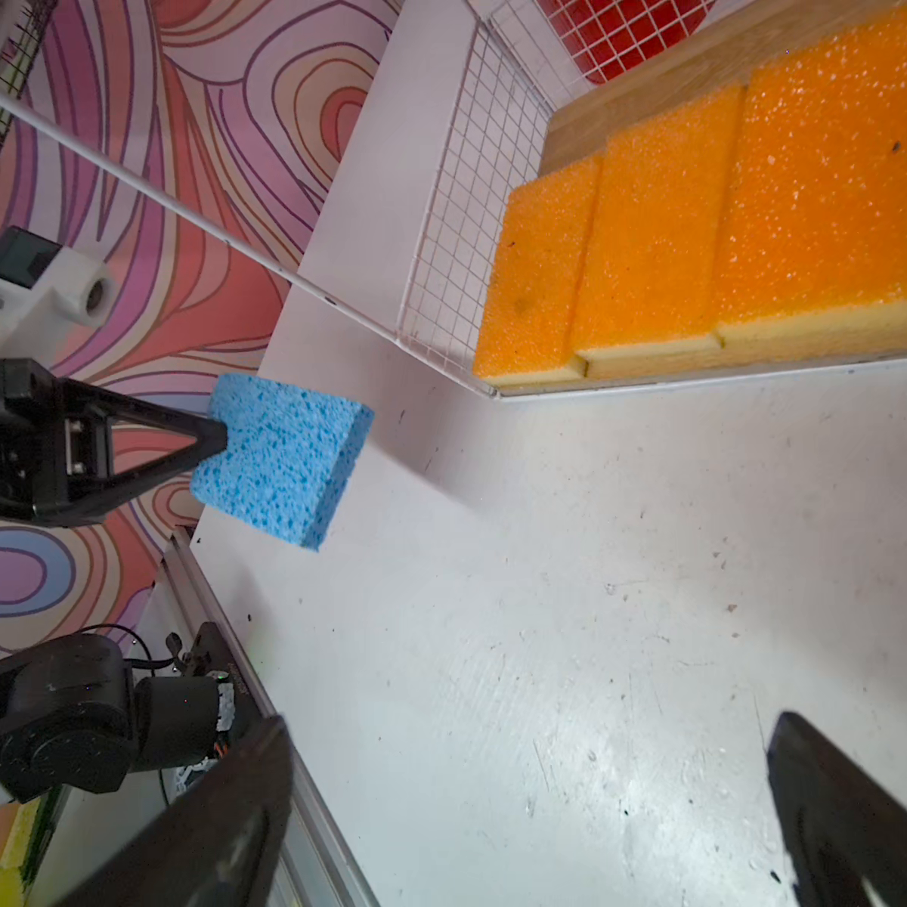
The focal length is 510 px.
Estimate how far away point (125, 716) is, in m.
0.349
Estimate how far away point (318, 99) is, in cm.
64.2
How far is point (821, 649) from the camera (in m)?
0.179
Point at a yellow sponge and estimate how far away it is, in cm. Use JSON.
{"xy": [645, 300], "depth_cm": 22.7}
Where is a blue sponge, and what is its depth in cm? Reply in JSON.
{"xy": [277, 480], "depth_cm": 27.0}
